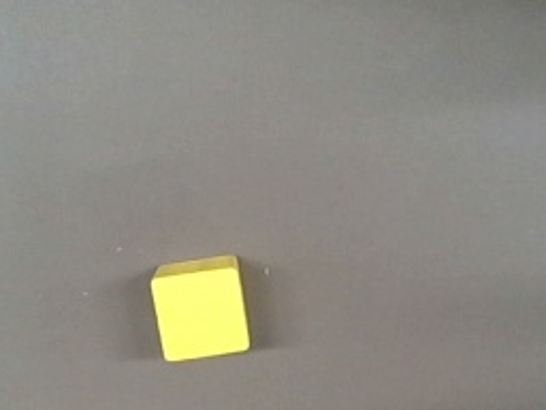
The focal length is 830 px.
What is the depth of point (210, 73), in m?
0.483
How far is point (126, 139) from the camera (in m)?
0.492
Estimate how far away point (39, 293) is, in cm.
51.3
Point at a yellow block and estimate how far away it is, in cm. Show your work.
Position in the image: (197, 293)
Endpoints: (192, 260), (207, 355)
Size in the image = √((207 − 192)² + (355 − 260)²) = 96 px
Real size ≈ 5.5 cm
Depth = focal length × real size ÷ size in the image = 830 × 5.5 ÷ 96 = 47.6 cm
